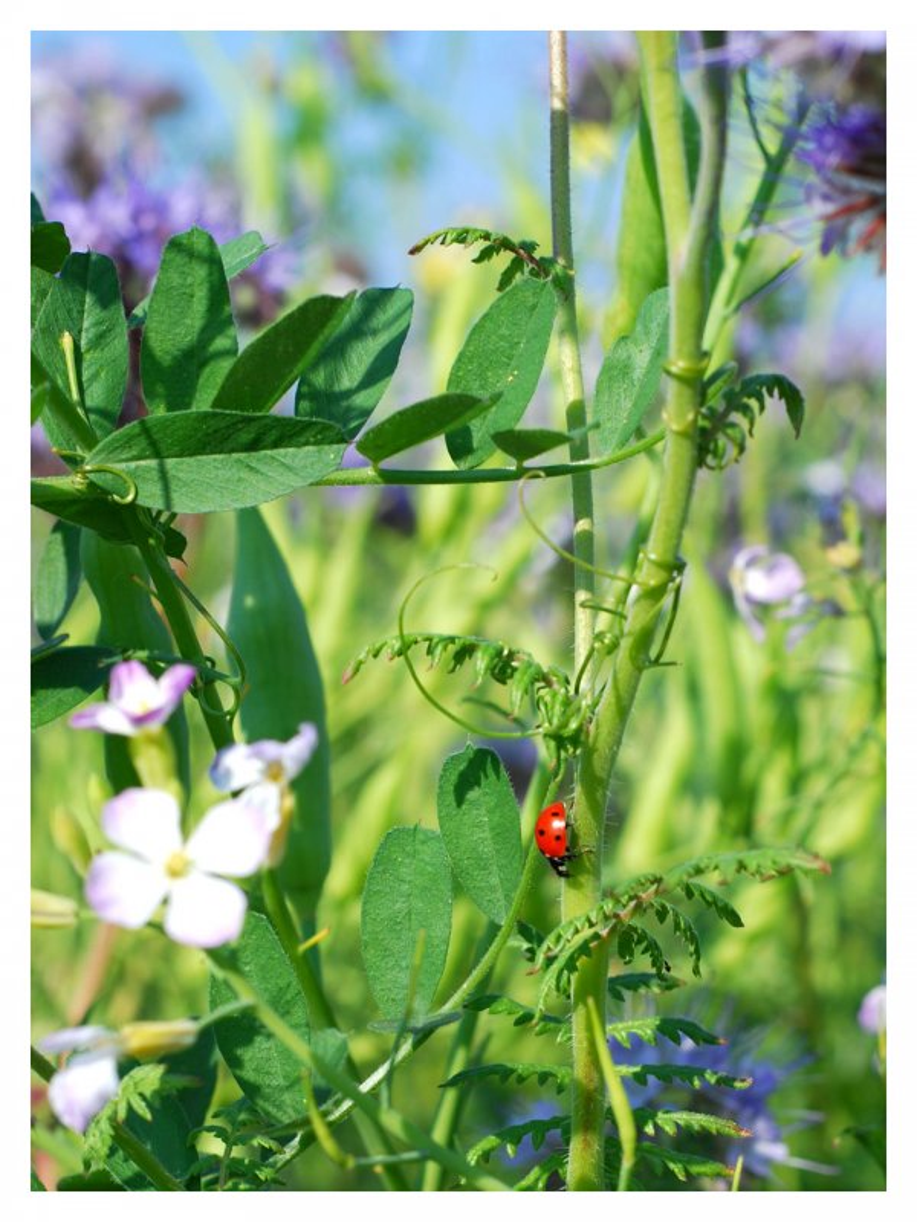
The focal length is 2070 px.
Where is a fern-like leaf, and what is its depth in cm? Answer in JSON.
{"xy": [505, 672], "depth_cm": 18.6}
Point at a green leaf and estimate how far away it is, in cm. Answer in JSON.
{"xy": [283, 695], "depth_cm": 24.1}
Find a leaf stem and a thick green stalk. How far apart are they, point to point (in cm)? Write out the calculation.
Leaf stem: pixel (181, 623), depth ≈ 19.6 cm
Thick green stalk: pixel (657, 544), depth ≈ 18.0 cm
Difference in the image plane ≈ 4.4 cm
Depth difference = 19.6 - 18.0 = 1.6 cm
Straight-line distance = √(difference in the image plane² + depth difference²) = √(4.4² + 1.6²) = 4.7 cm
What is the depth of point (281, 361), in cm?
19.1
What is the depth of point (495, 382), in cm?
21.2
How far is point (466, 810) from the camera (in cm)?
20.5
